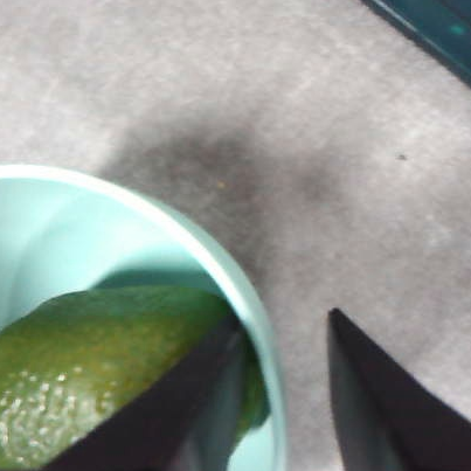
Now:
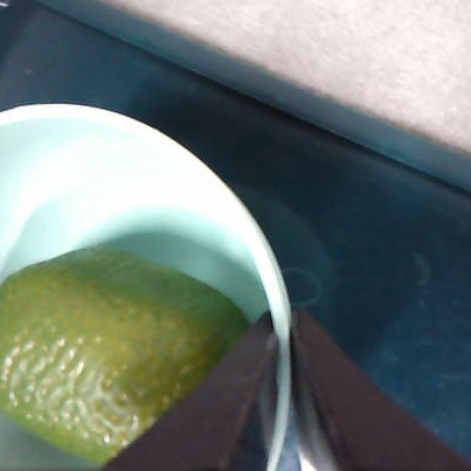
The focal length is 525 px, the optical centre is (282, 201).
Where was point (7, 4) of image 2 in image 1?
out of view
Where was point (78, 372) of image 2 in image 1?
moved
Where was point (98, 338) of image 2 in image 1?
moved
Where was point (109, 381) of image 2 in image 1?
moved
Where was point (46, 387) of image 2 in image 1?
moved
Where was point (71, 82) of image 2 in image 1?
out of view
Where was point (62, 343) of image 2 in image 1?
moved
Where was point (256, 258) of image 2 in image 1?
moved
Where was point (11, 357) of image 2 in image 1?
moved
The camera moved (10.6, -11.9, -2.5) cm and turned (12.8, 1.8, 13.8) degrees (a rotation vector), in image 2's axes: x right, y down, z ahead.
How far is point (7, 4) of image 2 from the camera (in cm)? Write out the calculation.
Match in image 1: out of view, so can't triangulate
Depth by eye ~ 20.7 cm
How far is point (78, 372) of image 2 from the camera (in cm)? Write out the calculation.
Match in image 1: it moved, so can't triangulate
Depth by eye ~ 12.2 cm
